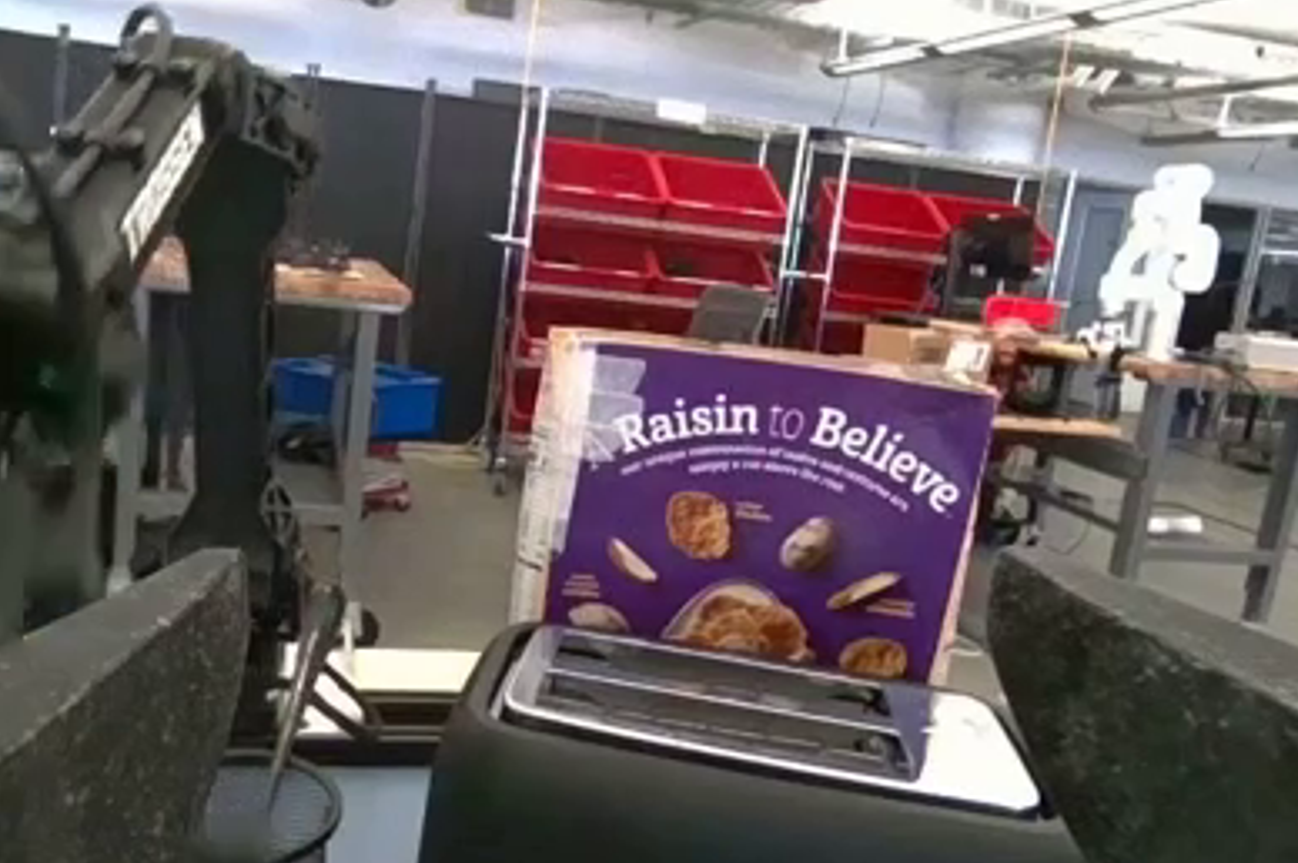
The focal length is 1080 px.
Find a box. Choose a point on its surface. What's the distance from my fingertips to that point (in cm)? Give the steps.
Where the fingertips would meet: pixel (615, 587), depth ≈ 10.9 cm
Box: pixel (754, 476), depth ≈ 50.2 cm
Forward = object depth - fingertip depth = 50.2 - 10.9 = 39.3 cm
Right of the fingertips ≈ 10.3 cm
Down from the fingertips ≈ 1.5 cm
Straight-line distance = sqrt(forward^2 + right^2 + down^2) = sqrt(39.3^2 + 10.3^2 + 1.5^2) = 40.7 cm
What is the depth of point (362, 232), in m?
4.45
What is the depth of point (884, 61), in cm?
512.1
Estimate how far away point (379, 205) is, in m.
4.46
